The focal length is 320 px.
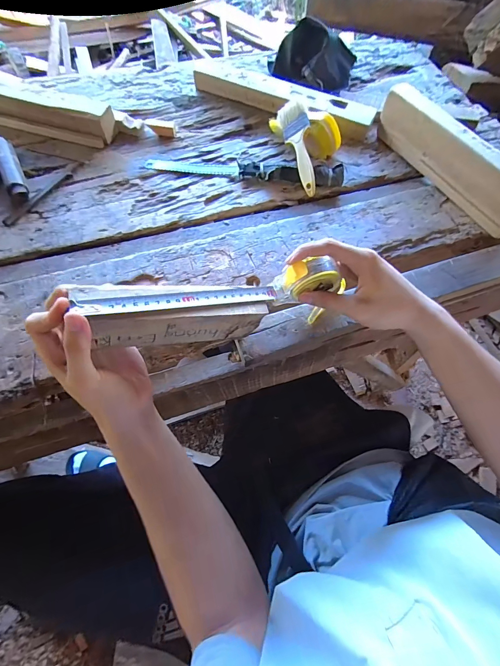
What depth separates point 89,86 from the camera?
0.617 meters

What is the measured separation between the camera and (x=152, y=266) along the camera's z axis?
0.442 m

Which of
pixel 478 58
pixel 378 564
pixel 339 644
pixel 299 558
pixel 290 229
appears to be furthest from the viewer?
pixel 478 58

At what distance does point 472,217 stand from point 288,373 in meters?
0.367

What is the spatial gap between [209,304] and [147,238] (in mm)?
219

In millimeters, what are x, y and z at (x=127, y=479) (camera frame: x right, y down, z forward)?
(-120, 144, 314)

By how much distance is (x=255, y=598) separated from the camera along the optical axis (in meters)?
0.325

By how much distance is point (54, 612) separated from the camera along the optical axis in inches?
19.66

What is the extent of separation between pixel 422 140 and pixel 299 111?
200mm

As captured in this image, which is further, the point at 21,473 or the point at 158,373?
the point at 21,473

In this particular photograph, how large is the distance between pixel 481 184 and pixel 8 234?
0.678 m

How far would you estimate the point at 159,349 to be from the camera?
0.396 meters

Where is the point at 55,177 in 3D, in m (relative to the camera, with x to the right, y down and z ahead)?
(-0.309, -0.248, 0.507)

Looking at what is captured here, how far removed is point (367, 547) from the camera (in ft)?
1.088

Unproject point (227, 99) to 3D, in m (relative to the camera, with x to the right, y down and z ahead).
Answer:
(-0.045, -0.463, 0.632)

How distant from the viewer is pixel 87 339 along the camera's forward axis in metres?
0.259

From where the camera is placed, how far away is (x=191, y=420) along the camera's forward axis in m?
1.015

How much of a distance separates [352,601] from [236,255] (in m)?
0.395

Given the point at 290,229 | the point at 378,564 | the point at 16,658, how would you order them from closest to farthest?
the point at 378,564
the point at 290,229
the point at 16,658

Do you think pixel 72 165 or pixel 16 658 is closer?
pixel 72 165

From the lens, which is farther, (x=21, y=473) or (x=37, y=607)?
(x=21, y=473)

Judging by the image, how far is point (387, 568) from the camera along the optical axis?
0.911ft

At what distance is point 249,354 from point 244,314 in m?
0.064
